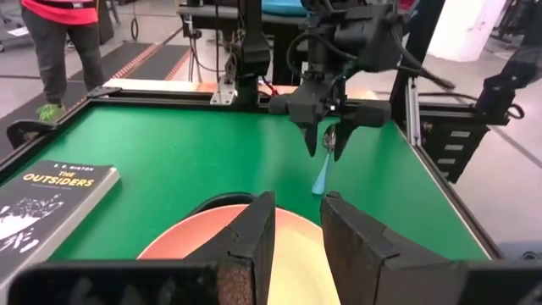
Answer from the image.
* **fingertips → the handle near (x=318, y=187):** 14.8 in
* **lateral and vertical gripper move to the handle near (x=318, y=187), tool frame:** 2.6 in to the right; 6.3 in down
